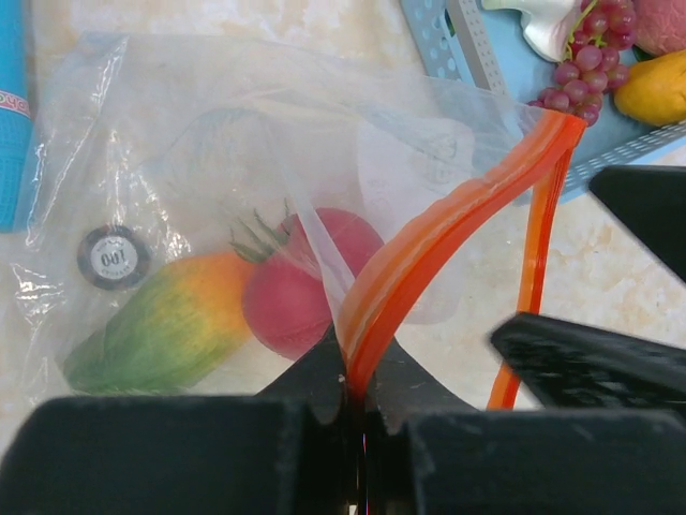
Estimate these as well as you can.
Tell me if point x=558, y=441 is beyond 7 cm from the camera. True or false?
false
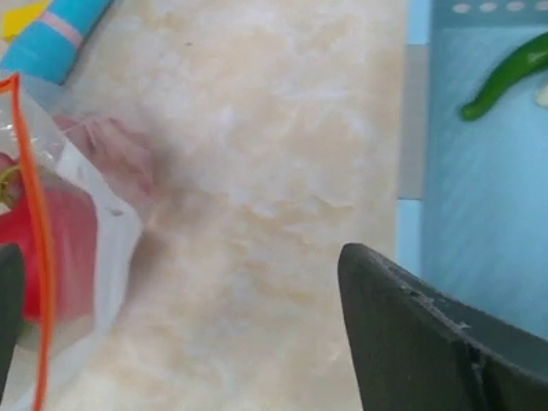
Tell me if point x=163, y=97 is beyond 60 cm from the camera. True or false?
false
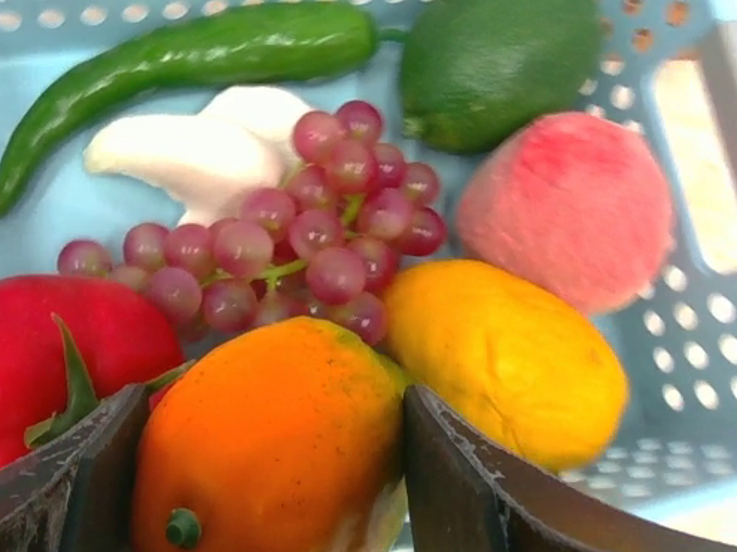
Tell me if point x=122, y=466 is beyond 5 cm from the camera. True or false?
true
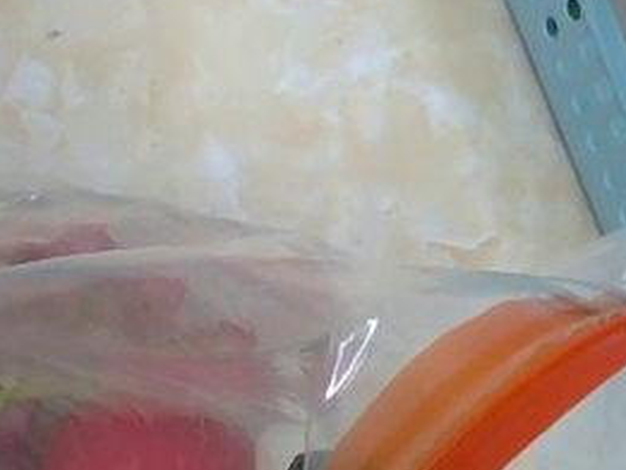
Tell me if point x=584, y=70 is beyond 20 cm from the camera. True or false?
true
